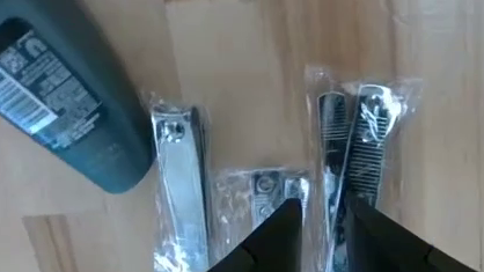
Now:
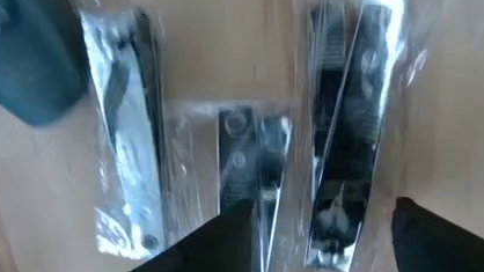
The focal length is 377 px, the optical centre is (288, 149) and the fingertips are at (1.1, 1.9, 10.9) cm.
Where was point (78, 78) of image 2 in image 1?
[146, 157]
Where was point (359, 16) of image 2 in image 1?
[357, 102]
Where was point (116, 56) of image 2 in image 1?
[174, 140]
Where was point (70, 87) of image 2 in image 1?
[139, 163]
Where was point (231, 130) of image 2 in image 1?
[261, 188]
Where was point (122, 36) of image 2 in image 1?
[179, 125]
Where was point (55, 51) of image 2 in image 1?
[130, 138]
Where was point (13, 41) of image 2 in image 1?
[101, 133]
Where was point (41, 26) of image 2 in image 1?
[121, 121]
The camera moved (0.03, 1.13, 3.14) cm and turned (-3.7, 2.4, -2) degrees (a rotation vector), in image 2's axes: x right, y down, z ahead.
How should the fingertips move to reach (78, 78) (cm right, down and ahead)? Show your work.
Same point in image 1: (146, 157)
Lens distortion: small
Corrected for the turn = (146, 157) rotated by (3.7, -2.4, 2) degrees = (128, 127)
Disparity in x = 128 - 78 = 50 px
Pixels from centre = 128 - 288 = -160 px
Depth = (focal length * move right - pixels from centre * move ahead) / disparity = (377 * 0.03 - (-160) * 3.14) / 50 = (11.31 - (-502.4)) / 50 = 513.71 / 50 = 10.3 cm
Right of the camera = (x - centre x) * depth / focal length = (78 - 288) * 10.3 / 377 = -5.7 cm
Down from the camera = (y - centre y) * depth / focal length = (78 - 149) * 10.3 / 377 = -1.9 cm
Offset = (right, down, depth) - fingertips = (-5.7, -1.9, 10.3) - (1.1, 1.9, 10.9) = (-6.8, -3.8, -0.6) cm
Between the fingers? no
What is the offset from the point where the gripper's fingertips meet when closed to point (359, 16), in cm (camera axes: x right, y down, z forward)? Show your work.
Same point in image 1: (357, 102)
Lens distortion: small
Corrected for the turn = (357, 102) rotated by (3.7, -2.4, 2) degrees = (343, 80)
Disparity in y = 80 - 16 = 64 px
Pixels from centre = 80 - 149 = -69 px
Depth = (focal length * move down - pixels from centre * move ahead) / disparity = (377 * 1.13 - (-69) * 3.14) / 64 = (426.01 - (-216.66)) / 64 = 642.67 / 64 = 10.0 cm
Right of the camera = (x - centre x) * depth / focal length = (359 - 288) * 10.0 / 377 = 1.9 cm
Down from the camera = (y - centre y) * depth / focal length = (16 - 149) * 10.0 / 377 = -3.5 cm
Offset = (right, down, depth) - fingertips = (1.9, -3.5, 10.0) - (1.1, 1.9, 10.9) = (0.8, -5.4, -0.9) cm
Between the fingers? no
